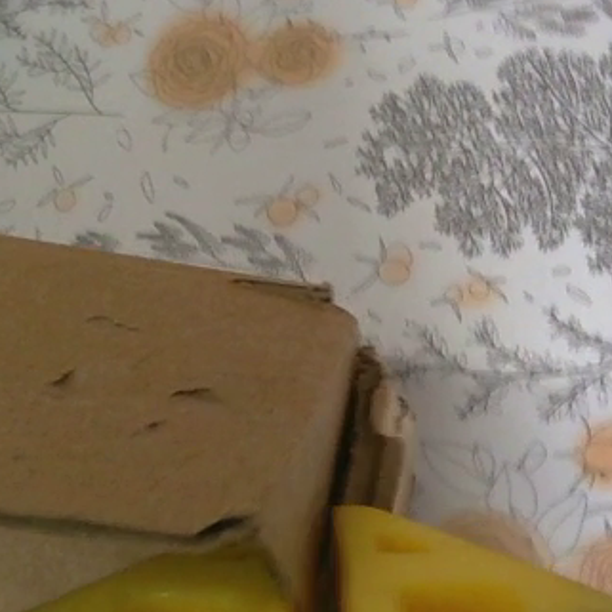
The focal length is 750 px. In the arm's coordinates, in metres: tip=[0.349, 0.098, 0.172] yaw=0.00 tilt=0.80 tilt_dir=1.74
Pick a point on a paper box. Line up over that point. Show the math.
Paper box: pixel (20, 359)
Going straight down, the gripper lands at: (398, 534)
Gap right in the picture ≈ -0.036 m
Gap up in the picture ≈ 0.023 m
Picture right, in the arm's axes = (cos(yaw), sin(yaw)) = (cos(0.00), sin(0.00)) = (1.000, 0.000)
Picture up, in the arm's axes = (-sin(yaw), cos(yaw)) = (0.000, 1.000)
Move = gap right · picture right + gap up · picture up = -0.036 · (1.000, 0.000) + 0.023 · (0.000, 1.000) = (-0.036, 0.023) m
Goal = tip + move = (0.349, 0.098) + (-0.036, 0.023) = (0.313, 0.121) m
Length of the move = √((-0.036)² + 0.023²) = 0.043 m
Lined up to begin with (within 0.02 m)? 0.043 ≥ 0.02, so no
